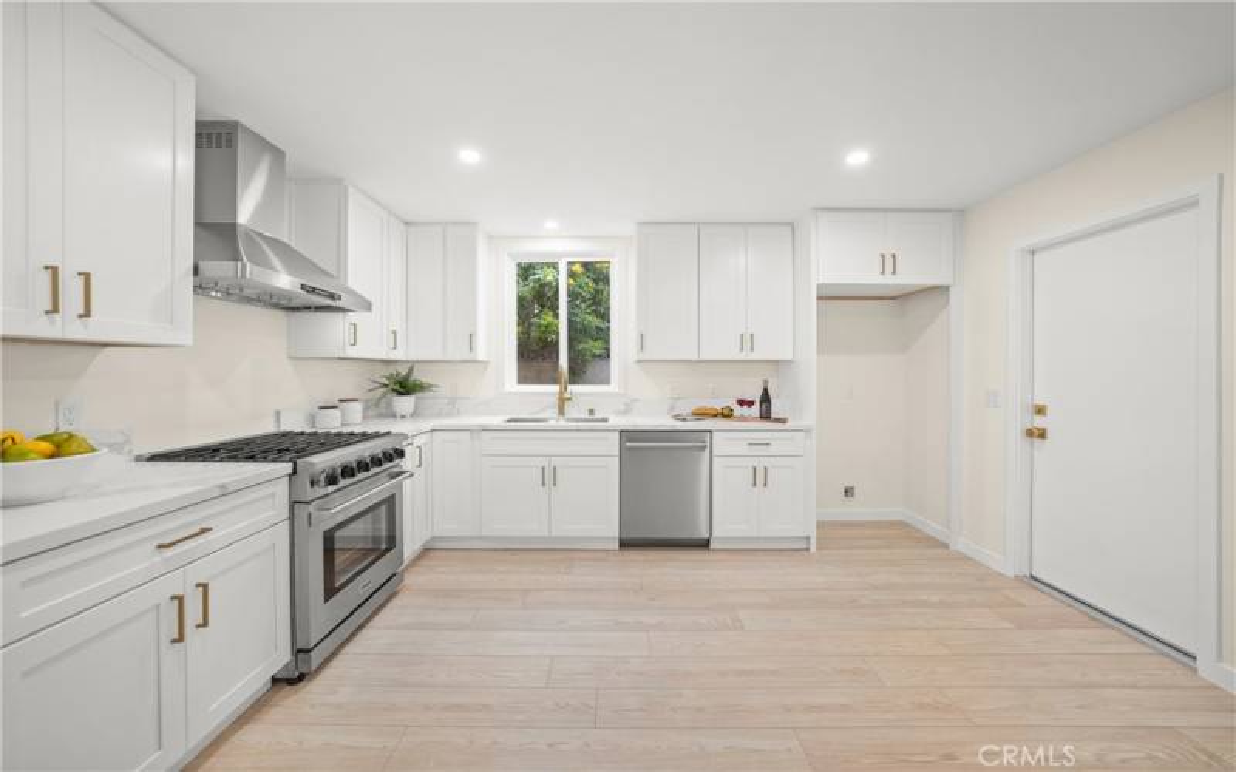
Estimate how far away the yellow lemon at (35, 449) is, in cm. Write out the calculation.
Endpoints: (10, 451), (55, 448)
Real span ~ 13.0 cm
Span in the image = sqrt((55 - 10)**2 + (451 - 448)**2) = 45 px
Focal length ~ 530 px
Depth = focal length * real span / span in the image = 530 * 13.0 / 45 = 153.1 cm
